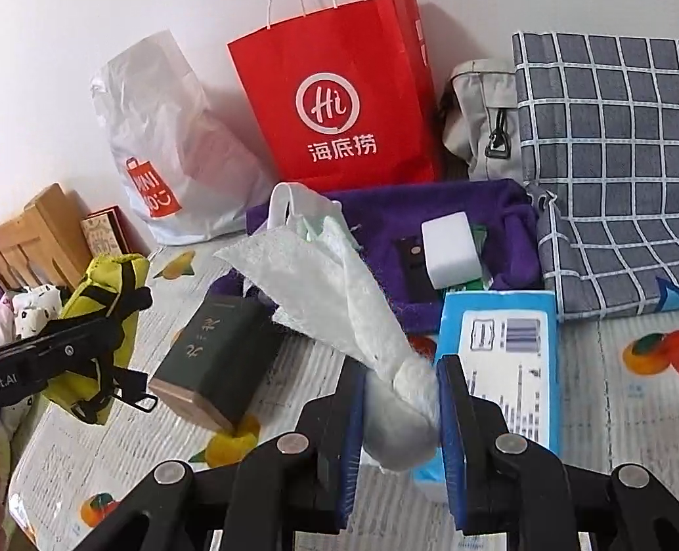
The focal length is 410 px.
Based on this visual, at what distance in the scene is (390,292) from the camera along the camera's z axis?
414 millimetres

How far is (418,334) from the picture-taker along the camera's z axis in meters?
0.368

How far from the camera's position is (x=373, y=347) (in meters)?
0.116

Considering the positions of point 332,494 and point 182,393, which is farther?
point 182,393

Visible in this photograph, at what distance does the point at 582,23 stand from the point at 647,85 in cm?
17.0

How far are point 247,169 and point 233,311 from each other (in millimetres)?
277

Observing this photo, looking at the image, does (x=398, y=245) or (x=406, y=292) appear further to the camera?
(x=398, y=245)

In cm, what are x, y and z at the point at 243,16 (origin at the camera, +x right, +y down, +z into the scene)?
(-16.7, -40.2, 52.9)

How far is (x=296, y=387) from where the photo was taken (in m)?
0.367

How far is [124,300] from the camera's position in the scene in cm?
21.8

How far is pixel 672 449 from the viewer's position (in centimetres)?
19.8

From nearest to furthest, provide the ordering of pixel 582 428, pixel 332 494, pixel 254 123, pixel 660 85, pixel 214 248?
pixel 332 494
pixel 582 428
pixel 660 85
pixel 214 248
pixel 254 123

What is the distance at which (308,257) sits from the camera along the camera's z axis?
13.1 cm

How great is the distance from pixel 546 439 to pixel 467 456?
0.571ft

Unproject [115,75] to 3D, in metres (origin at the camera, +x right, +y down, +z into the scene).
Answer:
(-0.302, -0.250, 0.420)

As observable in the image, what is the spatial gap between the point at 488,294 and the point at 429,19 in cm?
41.1

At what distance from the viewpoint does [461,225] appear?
39.4 centimetres
